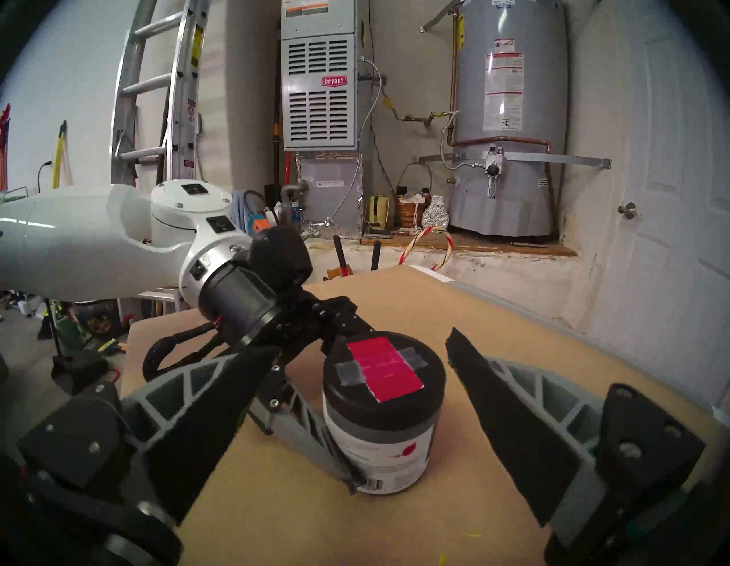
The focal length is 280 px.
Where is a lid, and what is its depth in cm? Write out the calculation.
Location: (383, 372)
Edges: (323, 374), (444, 388)
Size in pixels = √((444 − 323)² + (388 − 374)²) = 122 px
Real size ≈ 6.7 cm
Depth = focal length × real size / size in pixels = 280 × 6.7 / 122 = 15.4 cm
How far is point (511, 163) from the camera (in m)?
1.277
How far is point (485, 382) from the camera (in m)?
0.088
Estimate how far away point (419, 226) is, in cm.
159.3
